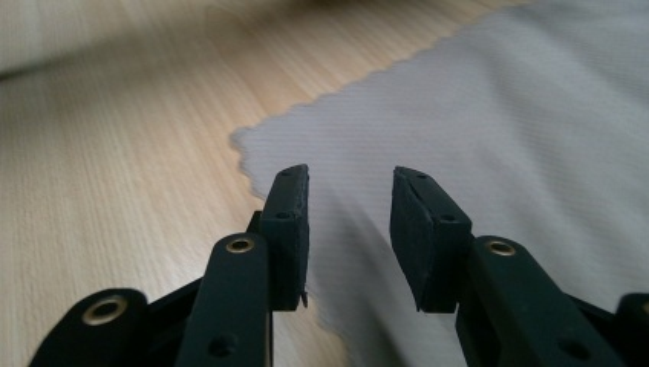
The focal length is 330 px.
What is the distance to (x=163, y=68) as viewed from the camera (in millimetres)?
183

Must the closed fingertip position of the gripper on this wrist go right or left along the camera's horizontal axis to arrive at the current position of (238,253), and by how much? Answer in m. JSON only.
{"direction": "left", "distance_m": 0.026}

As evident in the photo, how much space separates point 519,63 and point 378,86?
6.9 centimetres

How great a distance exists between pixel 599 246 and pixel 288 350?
0.351 feet

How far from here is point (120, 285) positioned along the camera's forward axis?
0.119 m

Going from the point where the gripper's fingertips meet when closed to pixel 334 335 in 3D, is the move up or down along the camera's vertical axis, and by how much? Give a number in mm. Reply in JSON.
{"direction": "down", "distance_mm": 41}

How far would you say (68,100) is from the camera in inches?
6.96

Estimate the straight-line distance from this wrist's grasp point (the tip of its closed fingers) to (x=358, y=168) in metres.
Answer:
0.027

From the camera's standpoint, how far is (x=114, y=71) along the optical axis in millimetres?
186

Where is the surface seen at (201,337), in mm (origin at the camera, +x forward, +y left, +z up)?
(48, 18, -22)

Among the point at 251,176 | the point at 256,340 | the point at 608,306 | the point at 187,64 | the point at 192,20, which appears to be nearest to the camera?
the point at 256,340

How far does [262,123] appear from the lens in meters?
0.154

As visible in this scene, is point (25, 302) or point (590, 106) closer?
point (25, 302)

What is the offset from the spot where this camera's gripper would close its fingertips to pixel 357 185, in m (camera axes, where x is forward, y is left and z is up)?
(0.019, -0.004, 0.006)

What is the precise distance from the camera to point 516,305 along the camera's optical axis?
54 mm

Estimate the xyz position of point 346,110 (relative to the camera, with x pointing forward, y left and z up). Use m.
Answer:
(0.153, -0.010, 0.033)

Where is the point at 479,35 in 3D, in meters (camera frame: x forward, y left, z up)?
(0.172, -0.081, 0.077)

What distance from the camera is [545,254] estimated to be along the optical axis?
0.361ft

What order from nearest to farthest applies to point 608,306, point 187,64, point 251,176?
1. point 608,306
2. point 251,176
3. point 187,64

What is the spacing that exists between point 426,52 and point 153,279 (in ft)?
0.525

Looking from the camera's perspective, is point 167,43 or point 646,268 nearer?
point 646,268

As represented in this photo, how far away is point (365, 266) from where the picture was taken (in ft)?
0.376

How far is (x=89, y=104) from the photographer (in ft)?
0.568

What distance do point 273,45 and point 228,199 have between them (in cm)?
9.8

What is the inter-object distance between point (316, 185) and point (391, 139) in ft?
0.126

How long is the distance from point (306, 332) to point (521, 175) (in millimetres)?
98

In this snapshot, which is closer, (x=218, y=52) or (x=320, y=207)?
(x=320, y=207)
